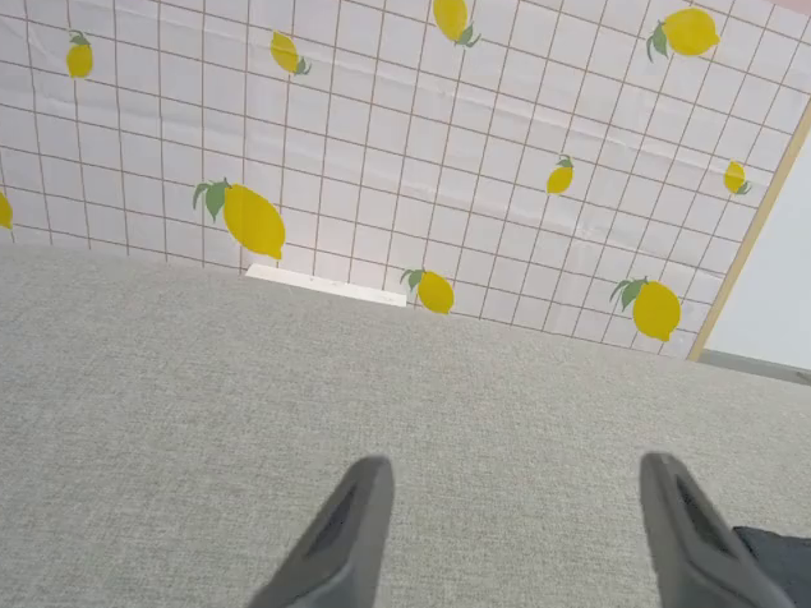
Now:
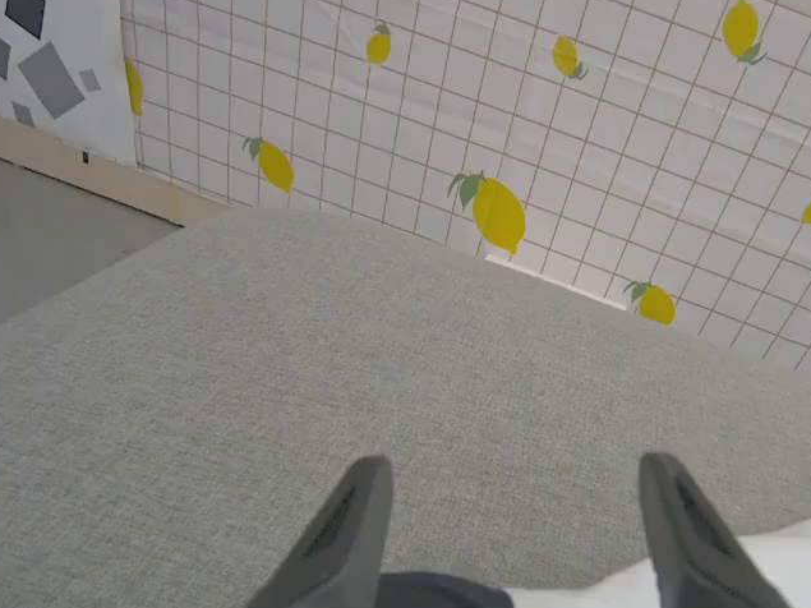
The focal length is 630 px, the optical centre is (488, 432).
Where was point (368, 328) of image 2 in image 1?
[33, 358]
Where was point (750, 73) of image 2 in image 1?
[469, 55]
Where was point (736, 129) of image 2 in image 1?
[469, 111]
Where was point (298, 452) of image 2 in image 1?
out of view
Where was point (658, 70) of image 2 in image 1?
[381, 59]
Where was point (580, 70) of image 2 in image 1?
[304, 66]
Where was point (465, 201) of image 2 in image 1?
[214, 211]
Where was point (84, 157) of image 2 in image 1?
out of view
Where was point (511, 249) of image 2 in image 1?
[276, 255]
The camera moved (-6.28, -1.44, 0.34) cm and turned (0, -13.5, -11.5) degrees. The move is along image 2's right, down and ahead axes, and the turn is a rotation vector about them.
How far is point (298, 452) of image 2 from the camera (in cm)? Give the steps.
In image 1: out of view, so can't triangulate
Depth ≈ 23.2 cm
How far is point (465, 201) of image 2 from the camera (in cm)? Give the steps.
In image 1: (214, 211)
Lens distortion: small
Corrected for the turn = (214, 211) rotated by (0, 13.5, 11.5) degrees = (421, 192)
Parallax in x = 421 − 465 = -44 px
Pixels from centre = 421 − 488 = -67 px
Depth = (focal length × move right − pixels from centre × move ahead) / parallax = (630 × (-6.28) − (-67) × 0.34) / (-44) = (-3956.4 − (-22.78)) / (-44) = -3933.62 / (-44) = 89.4 cm
